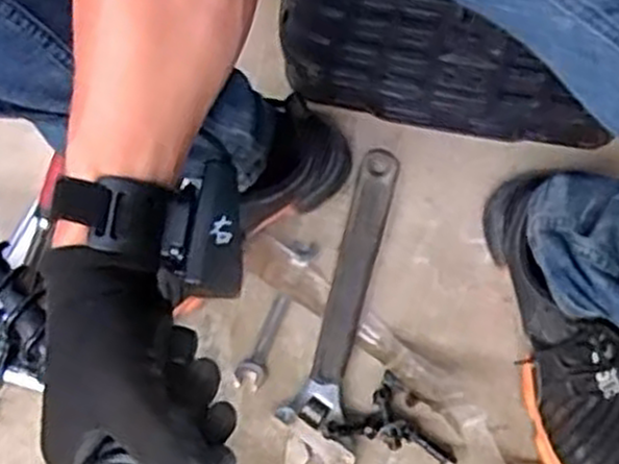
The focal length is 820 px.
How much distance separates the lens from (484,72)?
655mm

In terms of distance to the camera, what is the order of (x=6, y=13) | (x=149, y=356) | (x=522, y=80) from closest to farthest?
(x=149, y=356), (x=6, y=13), (x=522, y=80)

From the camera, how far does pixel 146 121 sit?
0.397 metres

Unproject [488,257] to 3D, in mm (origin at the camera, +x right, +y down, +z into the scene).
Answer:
(157, 22, 716)

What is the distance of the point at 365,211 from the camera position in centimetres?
71.4

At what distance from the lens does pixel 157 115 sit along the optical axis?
0.399 metres

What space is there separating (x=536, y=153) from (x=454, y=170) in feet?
0.251

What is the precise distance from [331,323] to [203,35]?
0.345 metres

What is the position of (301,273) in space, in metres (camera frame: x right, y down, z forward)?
(-0.007, 0.036, 0.708)

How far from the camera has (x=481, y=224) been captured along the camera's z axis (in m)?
0.726

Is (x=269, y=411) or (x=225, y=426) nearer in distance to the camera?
(x=225, y=426)

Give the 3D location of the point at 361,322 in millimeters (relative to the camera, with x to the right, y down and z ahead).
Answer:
(44, 78, 697)

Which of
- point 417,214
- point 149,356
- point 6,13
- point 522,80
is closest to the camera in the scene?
point 149,356

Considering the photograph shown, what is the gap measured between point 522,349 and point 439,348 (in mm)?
71

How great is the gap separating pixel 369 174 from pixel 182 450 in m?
0.411

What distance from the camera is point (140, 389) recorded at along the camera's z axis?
1.190 feet

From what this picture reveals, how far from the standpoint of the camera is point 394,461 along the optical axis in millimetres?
672

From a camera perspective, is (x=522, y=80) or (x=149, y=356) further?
(x=522, y=80)

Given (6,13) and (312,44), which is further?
(312,44)

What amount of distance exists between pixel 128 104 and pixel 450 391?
0.368m

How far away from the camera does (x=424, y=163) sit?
73.9cm

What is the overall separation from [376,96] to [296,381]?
0.255 meters

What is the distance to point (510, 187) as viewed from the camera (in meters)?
0.692
